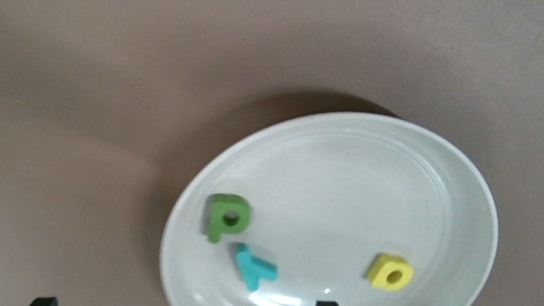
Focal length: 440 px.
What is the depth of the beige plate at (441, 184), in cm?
25.3
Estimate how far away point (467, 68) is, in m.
0.235
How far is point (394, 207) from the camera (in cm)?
26.8
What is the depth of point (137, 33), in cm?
22.6
